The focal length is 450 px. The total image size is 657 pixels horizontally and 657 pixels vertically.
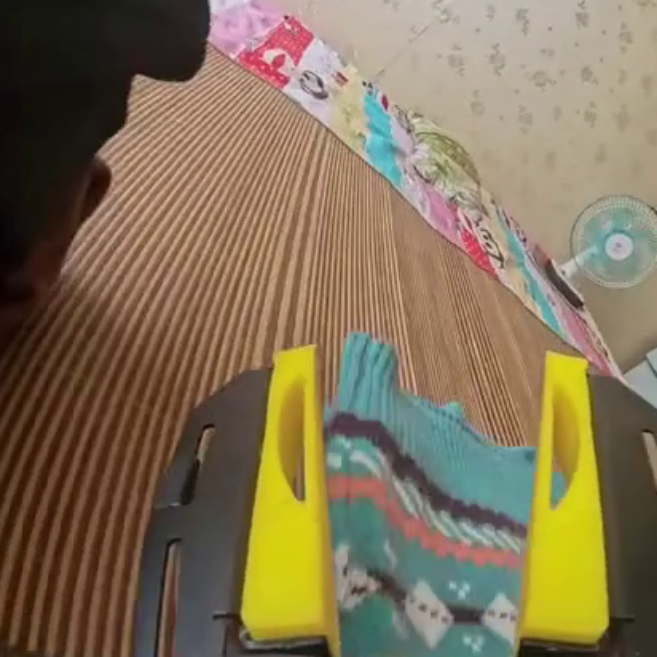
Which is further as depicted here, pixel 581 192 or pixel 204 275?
pixel 581 192

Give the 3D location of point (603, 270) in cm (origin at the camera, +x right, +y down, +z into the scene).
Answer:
(118.0, -27.4, 169.6)

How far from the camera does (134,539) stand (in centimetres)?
23.6

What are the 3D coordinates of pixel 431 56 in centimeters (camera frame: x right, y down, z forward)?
(34.1, -104.3, 151.5)

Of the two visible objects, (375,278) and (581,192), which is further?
(581,192)

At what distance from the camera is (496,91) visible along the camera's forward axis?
62.37 inches

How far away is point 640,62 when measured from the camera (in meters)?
1.38

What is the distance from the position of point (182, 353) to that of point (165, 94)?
41.1cm

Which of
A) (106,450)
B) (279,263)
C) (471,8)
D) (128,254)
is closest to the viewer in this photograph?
(106,450)

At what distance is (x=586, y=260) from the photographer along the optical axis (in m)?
1.74

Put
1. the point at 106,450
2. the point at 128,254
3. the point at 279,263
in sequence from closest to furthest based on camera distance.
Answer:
the point at 106,450 → the point at 128,254 → the point at 279,263

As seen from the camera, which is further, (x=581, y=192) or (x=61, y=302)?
(x=581, y=192)

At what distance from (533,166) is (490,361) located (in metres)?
1.43

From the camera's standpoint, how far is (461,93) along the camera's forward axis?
1.61 m

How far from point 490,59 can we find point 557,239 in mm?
973

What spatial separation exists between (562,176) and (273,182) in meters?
1.71

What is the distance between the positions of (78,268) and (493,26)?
67.83 inches

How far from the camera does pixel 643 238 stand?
155.8cm

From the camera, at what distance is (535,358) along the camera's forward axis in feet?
3.07

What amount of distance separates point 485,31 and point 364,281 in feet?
4.68

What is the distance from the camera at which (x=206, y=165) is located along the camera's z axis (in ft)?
1.72

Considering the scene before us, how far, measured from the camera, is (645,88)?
145.6 centimetres

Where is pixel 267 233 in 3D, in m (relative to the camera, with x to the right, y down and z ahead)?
(-0.074, -0.111, 0.531)
